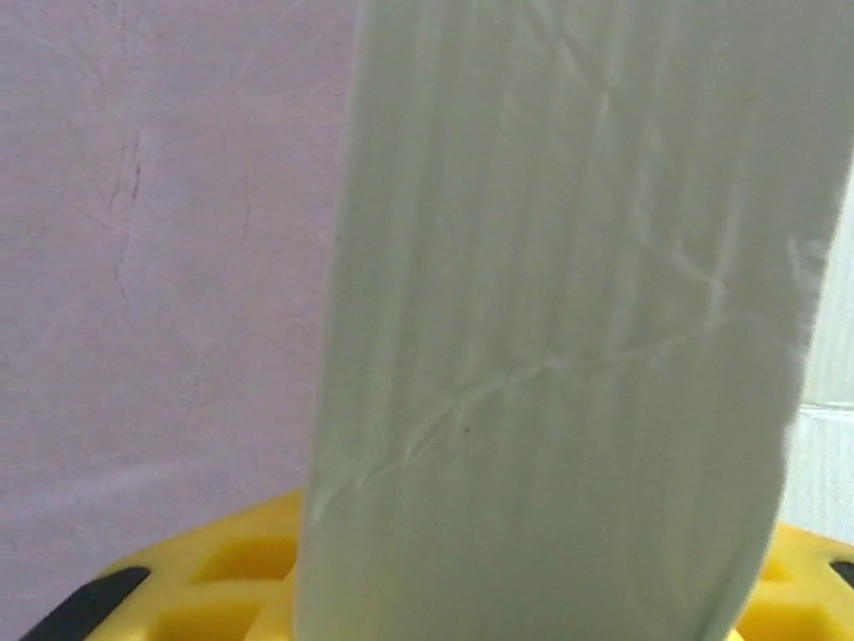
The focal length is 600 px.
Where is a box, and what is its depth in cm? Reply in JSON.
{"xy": [583, 289], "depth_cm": 5.0}
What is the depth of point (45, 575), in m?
0.15
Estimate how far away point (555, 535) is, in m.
0.05
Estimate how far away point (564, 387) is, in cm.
5.1
